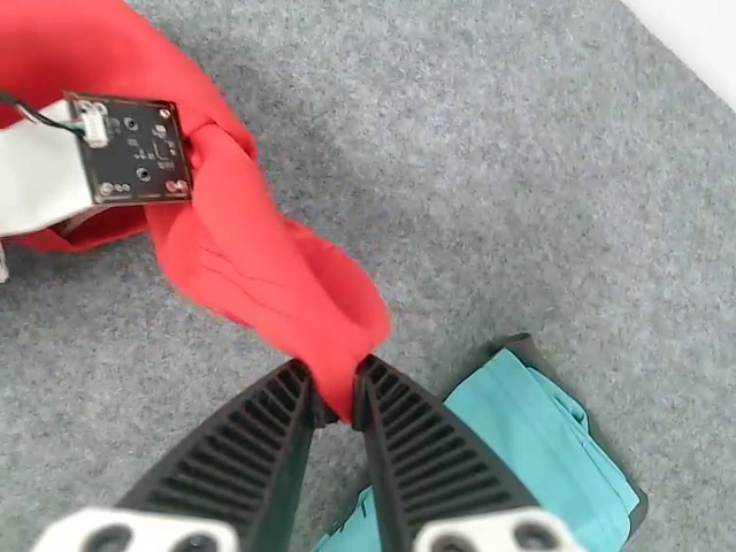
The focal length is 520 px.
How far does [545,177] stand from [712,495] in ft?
0.908

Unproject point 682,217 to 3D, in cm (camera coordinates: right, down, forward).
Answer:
(22.3, -4.3, 38.2)

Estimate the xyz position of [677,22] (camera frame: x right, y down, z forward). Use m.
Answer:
(0.208, -0.177, 0.360)

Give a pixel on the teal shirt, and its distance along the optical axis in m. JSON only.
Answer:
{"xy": [518, 449], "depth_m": 0.306}

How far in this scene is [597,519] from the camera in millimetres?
310

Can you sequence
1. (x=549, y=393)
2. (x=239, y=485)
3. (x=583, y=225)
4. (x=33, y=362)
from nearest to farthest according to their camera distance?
(x=239, y=485), (x=33, y=362), (x=549, y=393), (x=583, y=225)

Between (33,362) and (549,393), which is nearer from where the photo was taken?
(33,362)

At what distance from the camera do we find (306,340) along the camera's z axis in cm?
13.2

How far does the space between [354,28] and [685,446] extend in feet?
1.225

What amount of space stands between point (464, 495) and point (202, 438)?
0.047 metres

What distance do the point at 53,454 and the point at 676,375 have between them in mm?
403

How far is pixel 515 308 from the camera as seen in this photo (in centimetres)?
34.3

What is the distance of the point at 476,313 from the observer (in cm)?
33.4

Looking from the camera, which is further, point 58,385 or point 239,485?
point 58,385

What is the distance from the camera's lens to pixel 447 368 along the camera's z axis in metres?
0.328

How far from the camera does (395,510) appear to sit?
0.275ft

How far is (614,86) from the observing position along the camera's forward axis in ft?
1.192

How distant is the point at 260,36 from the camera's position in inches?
11.53
